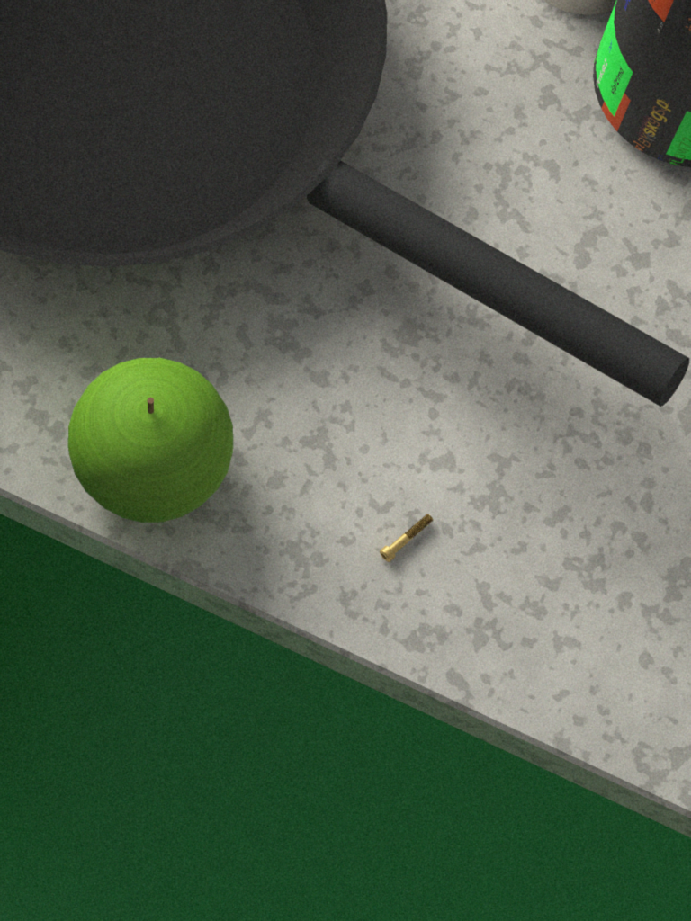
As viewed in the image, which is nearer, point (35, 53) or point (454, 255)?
point (454, 255)

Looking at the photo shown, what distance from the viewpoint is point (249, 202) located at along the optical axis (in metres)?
0.81

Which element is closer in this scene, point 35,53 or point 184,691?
point 35,53

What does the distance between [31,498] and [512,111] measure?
0.28 metres

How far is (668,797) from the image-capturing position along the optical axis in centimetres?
74.0

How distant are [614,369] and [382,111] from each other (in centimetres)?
18.5

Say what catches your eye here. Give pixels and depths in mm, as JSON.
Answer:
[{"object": "bolt", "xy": [405, 538], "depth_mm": 763}]

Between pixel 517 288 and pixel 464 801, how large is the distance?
36.56 inches

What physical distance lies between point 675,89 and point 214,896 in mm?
955

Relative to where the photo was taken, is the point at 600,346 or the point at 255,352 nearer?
the point at 600,346

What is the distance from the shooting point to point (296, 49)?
84.4 cm

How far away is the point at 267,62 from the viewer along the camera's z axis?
84.0cm

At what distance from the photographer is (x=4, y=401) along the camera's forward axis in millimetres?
774

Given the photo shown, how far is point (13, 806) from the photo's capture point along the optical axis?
1.56 m

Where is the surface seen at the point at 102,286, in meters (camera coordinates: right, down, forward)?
(-0.103, -0.074, 0.797)

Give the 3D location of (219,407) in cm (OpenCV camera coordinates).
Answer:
(-4.9, -2.0, 73.2)

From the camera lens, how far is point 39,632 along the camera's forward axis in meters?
1.62

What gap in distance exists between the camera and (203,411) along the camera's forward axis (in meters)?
0.72
